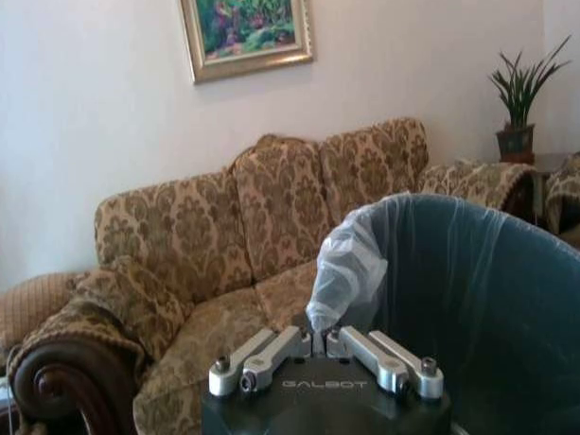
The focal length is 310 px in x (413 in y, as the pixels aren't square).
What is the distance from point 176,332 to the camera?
53.84 inches

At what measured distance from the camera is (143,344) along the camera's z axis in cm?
120.1

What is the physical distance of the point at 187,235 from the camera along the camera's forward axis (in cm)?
166.5

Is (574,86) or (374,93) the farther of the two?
(574,86)

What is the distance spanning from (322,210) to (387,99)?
3.045 ft

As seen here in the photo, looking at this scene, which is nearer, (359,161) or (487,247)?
(487,247)

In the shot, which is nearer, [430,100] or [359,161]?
[359,161]

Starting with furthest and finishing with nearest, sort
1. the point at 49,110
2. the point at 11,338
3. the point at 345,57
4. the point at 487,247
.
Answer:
the point at 345,57
the point at 49,110
the point at 11,338
the point at 487,247

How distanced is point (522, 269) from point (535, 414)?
9.6 centimetres

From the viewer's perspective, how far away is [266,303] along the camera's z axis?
146.3 cm

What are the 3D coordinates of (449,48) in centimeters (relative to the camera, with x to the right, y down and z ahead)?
(127.2, -100.7, 239.4)

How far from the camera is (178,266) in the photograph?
1636 mm

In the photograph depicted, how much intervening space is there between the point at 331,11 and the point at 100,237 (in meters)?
1.786

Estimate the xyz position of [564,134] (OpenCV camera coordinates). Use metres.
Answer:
(2.484, -0.561, 2.684)

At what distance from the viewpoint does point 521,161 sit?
2297 millimetres

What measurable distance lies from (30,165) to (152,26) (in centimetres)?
89.7

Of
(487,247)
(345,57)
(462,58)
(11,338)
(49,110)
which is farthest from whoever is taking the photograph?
(462,58)

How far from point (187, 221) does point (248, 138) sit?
0.614 m

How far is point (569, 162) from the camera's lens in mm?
1303

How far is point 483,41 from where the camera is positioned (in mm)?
2475

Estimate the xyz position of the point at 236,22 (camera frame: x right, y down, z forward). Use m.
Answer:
(-0.340, -0.932, 1.964)

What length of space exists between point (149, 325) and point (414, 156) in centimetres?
169.2

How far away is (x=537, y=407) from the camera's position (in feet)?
0.859
